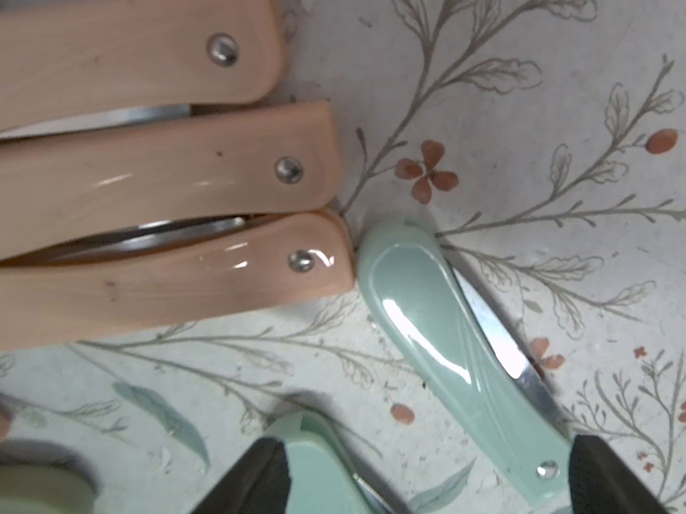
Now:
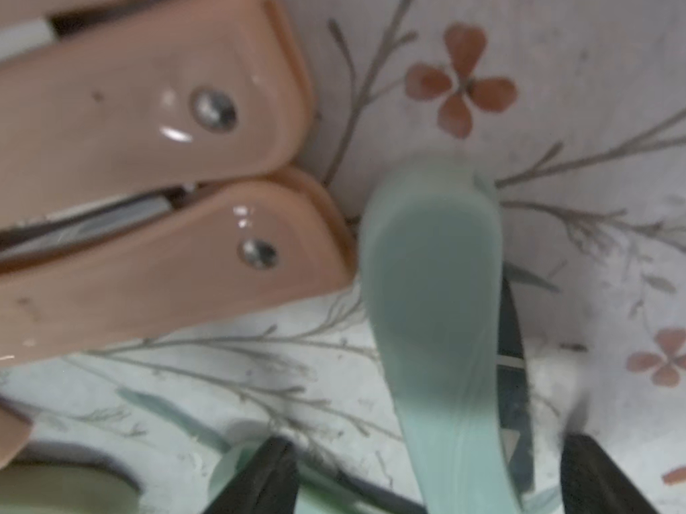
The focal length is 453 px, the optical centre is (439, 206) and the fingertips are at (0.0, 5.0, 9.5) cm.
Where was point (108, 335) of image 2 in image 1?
[159, 319]
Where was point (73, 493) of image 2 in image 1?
[37, 488]
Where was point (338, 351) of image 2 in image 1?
[315, 349]
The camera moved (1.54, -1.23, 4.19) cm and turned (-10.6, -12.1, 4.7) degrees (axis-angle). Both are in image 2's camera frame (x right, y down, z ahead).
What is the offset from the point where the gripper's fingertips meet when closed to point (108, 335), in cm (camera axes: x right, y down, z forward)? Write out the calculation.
Match in image 1: (159, 319)
Lens distortion: small
Corrected for the turn = (159, 319) rotated by (10.6, 12.1, -4.7) degrees = (289, 242)
Disparity in x = 289 − 108 = 181 px
Pixels from centre = 289 − 439 = -150 px
Depth = (focal length × move right − pixels from centre × move ahead) ÷ disparity = (453 × 1.54 − (-150) × 4.19) ÷ 181 = (697.62 − (-628.5)) ÷ 181 = 1326.12 ÷ 181 = 7.3 cm
Right of the camera = (x − centre x) × depth ÷ focal length = (108 − 439) × 7.3 ÷ 453 = -5.3 cm
Down from the camera = (y − centre y) × depth ÷ focal length = (335 − 206) × 7.3 ÷ 453 = 2.1 cm
Offset = (right, down, depth) − fingertips = (-5.3, 2.1, 7.3) − (0.0, 5.0, 9.5) = (-5.3, -2.9, -2.2) cm
Between the fingers? no
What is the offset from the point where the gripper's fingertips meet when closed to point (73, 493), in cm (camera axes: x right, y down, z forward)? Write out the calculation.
Match in image 1: (37, 488)
Lens distortion: small
Corrected for the turn = (37, 488) rotated by (10.6, 12.1, -4.7) degrees = (223, 376)
Disparity in x = 223 − 73 = 150 px
Pixels from centre = 223 − 439 = -216 px
Depth = (focal length × move right − pixels from centre × move ahead) ÷ disparity = (453 × 1.54 − (-216) × 4.19) ÷ 150 = (697.62 − (-905.04)) ÷ 150 = 1602.66 ÷ 150 = 10.7 cm
Right of the camera ≈ -8.7 cm
Down from the camera ≈ 6.4 cm
Offset = (right, down, depth) − fingertips = (-8.7, 6.4, 10.7) − (0.0, 5.0, 9.5) = (-8.7, 1.4, 1.2) cm
Between the fingers? no
